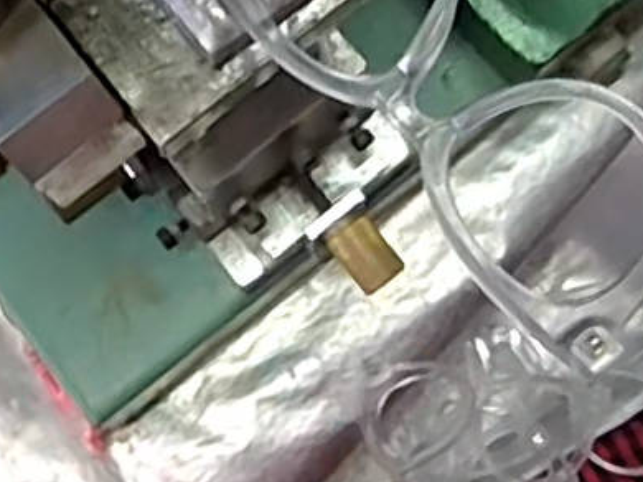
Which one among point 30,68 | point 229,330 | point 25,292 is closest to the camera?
point 30,68

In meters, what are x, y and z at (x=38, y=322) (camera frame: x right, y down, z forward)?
(-0.115, 0.033, 0.390)

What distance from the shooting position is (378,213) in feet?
1.474

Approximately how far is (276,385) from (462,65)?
0.161m

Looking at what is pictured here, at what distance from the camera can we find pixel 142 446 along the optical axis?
1.410 feet

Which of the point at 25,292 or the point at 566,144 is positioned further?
the point at 566,144

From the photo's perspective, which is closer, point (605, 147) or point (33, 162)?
point (33, 162)

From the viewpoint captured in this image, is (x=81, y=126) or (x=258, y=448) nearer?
(x=81, y=126)

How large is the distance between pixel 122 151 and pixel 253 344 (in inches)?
7.03

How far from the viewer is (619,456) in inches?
20.82

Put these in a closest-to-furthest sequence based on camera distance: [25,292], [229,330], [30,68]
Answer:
[30,68] → [25,292] → [229,330]

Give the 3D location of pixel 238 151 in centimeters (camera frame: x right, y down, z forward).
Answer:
(-2.7, -3.0, 31.5)

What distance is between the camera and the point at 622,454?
529 millimetres

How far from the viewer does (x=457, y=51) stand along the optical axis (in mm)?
408

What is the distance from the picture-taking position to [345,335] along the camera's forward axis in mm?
433

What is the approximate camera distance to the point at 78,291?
15.41 inches

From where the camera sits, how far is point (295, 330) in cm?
43.8

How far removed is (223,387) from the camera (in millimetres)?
435

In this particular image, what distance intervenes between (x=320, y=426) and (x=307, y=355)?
0.032m

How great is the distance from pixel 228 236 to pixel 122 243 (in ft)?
0.159

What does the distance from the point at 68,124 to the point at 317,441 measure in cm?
22.9

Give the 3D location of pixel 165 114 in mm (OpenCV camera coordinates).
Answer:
(-42, -34, 255)

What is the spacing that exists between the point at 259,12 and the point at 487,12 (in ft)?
0.533
